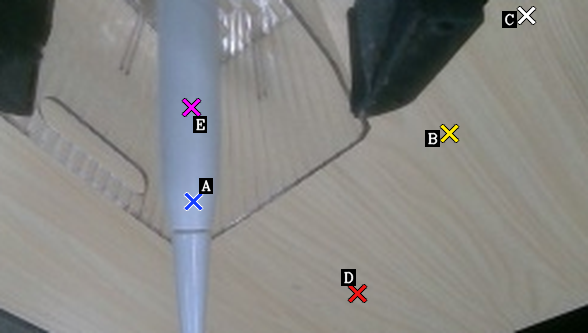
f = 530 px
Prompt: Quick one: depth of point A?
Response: 19.4 cm.

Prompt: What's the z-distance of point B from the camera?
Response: 33.6 cm.

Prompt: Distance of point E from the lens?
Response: 19.0 cm.

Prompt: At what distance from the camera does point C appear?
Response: 28.4 cm.

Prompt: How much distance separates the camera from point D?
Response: 44.6 cm.

